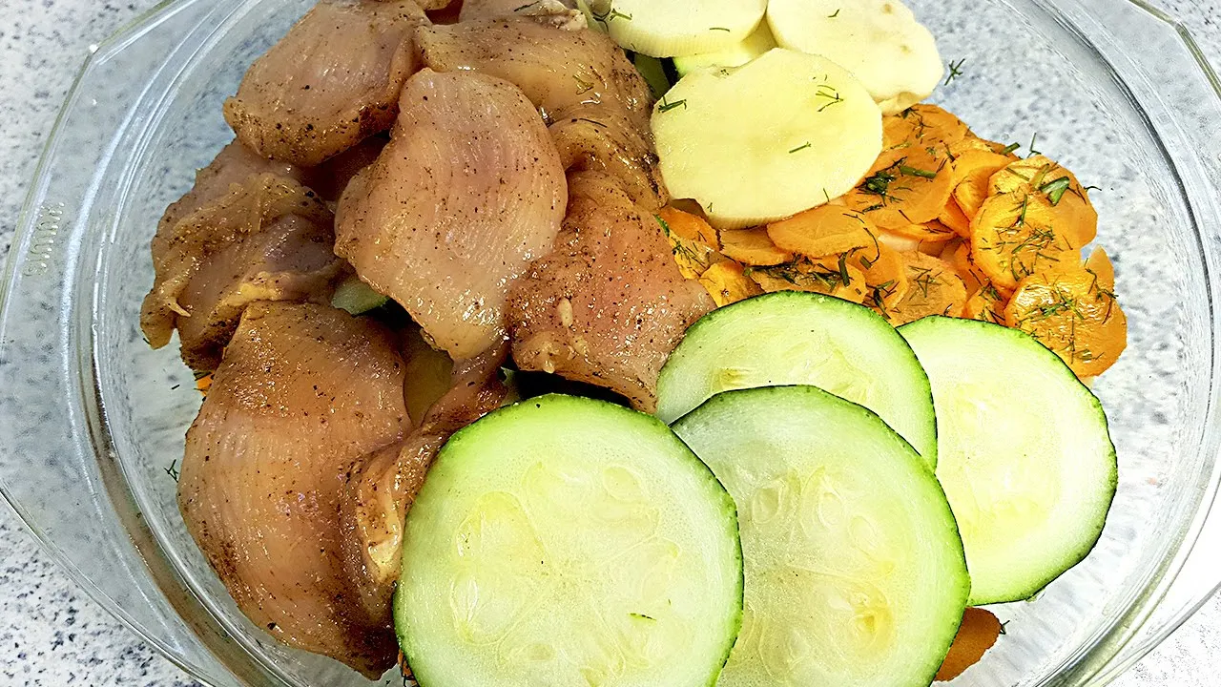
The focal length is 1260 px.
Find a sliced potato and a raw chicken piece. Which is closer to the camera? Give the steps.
Sliced potato: pixel (767, 138), depth ≈ 32.2 cm
Raw chicken piece: pixel (292, 472), depth ≈ 28.2 cm
Comparison: 28.2 < 32.2
Closer to the camera: raw chicken piece
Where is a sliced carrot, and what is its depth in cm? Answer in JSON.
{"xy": [815, 278], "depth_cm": 32.3}
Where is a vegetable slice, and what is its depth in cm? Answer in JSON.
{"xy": [568, 555], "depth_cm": 25.2}
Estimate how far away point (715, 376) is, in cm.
27.9
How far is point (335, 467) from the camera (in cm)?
28.3
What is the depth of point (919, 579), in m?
0.251
